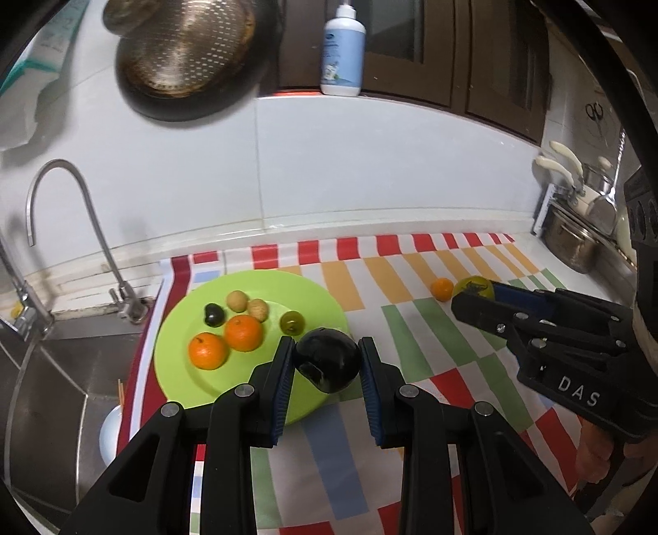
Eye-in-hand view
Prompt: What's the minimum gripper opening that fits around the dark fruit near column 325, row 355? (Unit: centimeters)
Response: 2.9 cm

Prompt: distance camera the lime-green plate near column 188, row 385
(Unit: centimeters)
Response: 20.5 cm

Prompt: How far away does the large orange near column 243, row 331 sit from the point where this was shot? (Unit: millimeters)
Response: 242 mm

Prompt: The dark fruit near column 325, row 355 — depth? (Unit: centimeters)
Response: 10.1 cm

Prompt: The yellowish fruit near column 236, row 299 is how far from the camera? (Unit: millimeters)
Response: 287 mm

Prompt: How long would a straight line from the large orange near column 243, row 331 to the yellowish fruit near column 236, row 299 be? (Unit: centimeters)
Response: 5.8 cm

